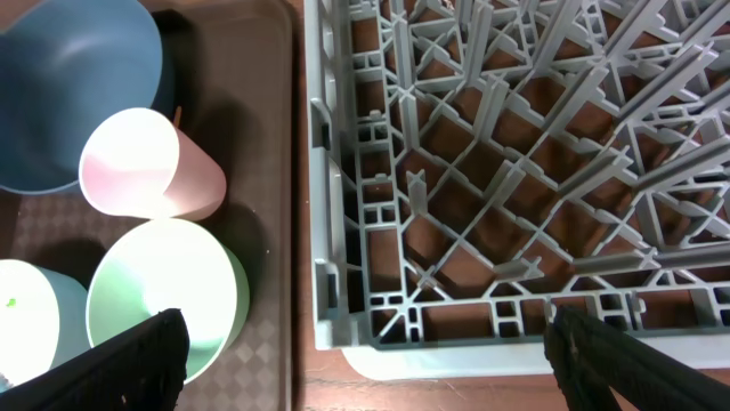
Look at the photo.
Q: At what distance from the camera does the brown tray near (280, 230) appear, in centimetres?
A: ~30.9 cm
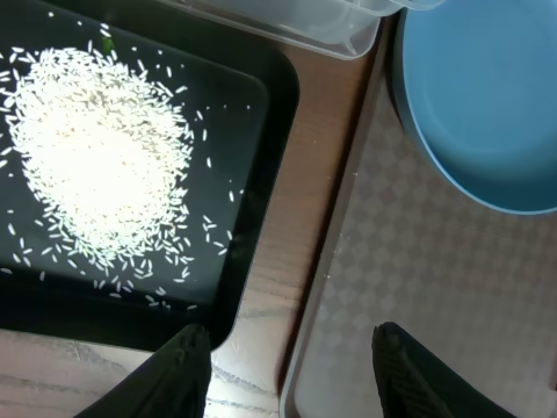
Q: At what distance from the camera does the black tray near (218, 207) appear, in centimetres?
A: ~25.3 cm
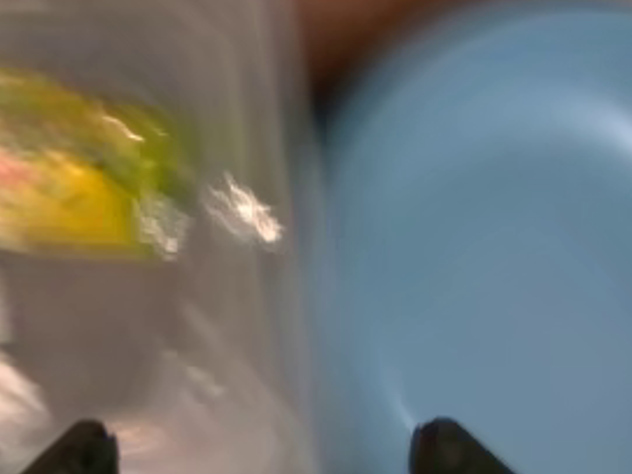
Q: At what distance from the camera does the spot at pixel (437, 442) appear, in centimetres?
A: ~8.8 cm
